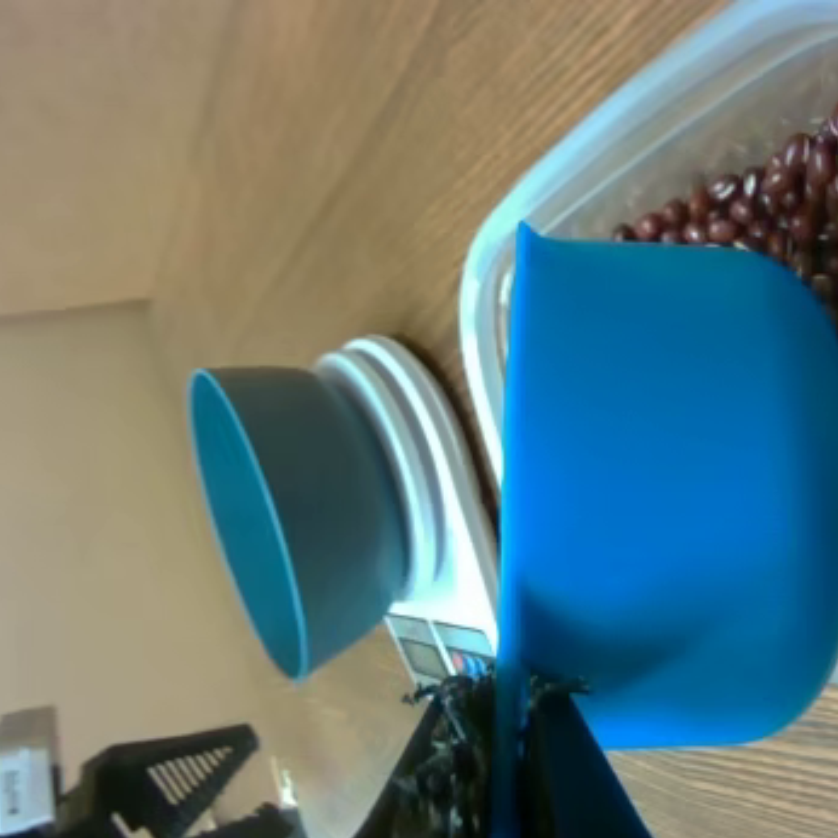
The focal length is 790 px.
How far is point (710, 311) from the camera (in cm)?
11.1
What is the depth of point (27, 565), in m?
1.04
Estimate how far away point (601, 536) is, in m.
0.10
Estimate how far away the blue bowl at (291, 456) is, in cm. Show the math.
Actual size ≈ 13.9 cm
Opposite edges: (258, 369), (350, 645)
Apparent size = √((350 - 258)² + (645 - 369)²) = 291 px
Depth = focal length · actual size / apparent size = 790 · 13.9 / 291 = 37.7 cm
